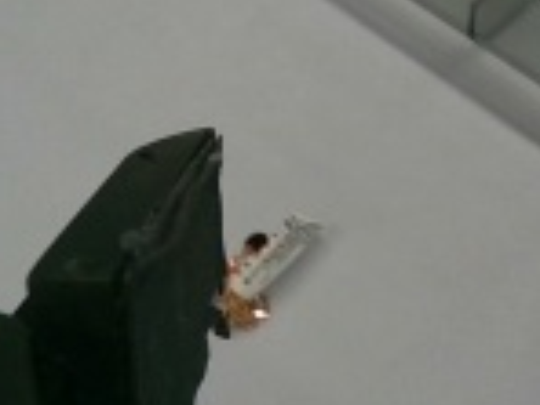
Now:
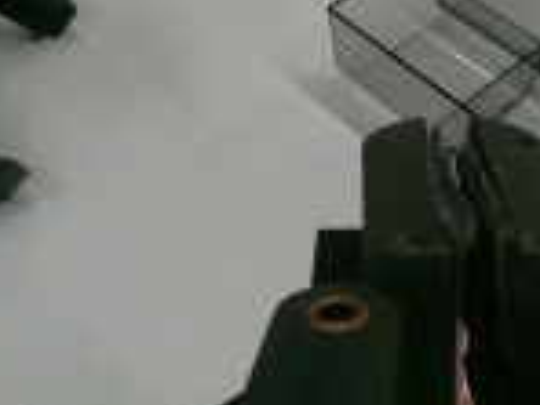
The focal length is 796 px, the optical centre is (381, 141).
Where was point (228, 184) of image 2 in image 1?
[101, 3]
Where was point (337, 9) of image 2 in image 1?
out of view
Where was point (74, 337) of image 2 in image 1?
out of view
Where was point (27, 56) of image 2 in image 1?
out of view
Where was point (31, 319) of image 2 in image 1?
out of view
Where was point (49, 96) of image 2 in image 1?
out of view
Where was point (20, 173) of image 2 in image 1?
out of view
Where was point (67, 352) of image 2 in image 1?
out of view
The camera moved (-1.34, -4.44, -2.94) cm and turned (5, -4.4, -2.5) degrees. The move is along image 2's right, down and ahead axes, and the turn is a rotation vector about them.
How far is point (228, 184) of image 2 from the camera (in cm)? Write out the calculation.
Same point in image 1: (101, 3)
Lens distortion: small
Corrected for the turn = (101, 3) rotated by (-5, 4.4, 2.5) degrees = (175, 66)
Parallax in y = 66 - 184 = -118 px
Pixels from centre = 66 - 141 = -75 px
Depth = (focal length * move down - pixels from centre * move ahead) / parallax = (796 * (-4.44) - (-75) * (-2.94)) / (-118) = (-3534.24 - 220.5) / (-118) = -3754.74 / (-118) = 31.8 cm
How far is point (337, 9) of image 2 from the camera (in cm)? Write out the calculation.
Same point in image 1: out of view, so can't triangulate
Depth ~ 31.3 cm
